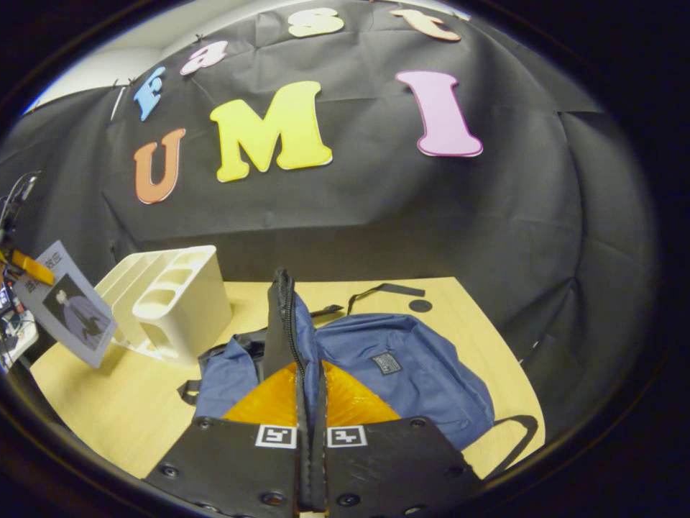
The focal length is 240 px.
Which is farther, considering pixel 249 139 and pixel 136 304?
pixel 249 139

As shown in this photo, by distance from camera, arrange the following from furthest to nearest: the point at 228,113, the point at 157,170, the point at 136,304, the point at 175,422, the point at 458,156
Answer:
the point at 157,170 > the point at 228,113 > the point at 458,156 > the point at 136,304 > the point at 175,422

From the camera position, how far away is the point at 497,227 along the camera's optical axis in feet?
1.740

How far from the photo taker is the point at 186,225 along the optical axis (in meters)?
0.678

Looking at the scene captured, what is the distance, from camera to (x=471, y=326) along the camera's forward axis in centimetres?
43.6

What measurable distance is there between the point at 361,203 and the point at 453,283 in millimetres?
361

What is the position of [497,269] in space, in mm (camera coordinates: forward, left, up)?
(571, -436, -20)

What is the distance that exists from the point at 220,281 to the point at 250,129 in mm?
497

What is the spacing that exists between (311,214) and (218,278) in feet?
0.984

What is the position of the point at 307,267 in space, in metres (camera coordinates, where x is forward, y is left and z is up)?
(0.673, 0.107, -0.026)

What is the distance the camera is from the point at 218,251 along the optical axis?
2.269 feet

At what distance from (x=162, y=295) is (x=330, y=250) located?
0.438 m

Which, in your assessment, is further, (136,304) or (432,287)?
(432,287)

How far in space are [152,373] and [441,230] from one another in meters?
0.767

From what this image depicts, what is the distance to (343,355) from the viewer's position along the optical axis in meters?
0.363

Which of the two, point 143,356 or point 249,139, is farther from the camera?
point 249,139

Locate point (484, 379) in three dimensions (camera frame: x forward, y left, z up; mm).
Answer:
(291, -245, -212)

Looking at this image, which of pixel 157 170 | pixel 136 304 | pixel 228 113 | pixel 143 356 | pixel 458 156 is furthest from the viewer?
pixel 157 170

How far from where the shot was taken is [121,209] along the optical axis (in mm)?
700

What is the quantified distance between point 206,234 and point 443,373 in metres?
0.769

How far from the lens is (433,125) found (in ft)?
1.490

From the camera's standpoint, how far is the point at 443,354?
31.1 cm

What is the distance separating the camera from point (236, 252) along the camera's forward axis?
2.243 feet
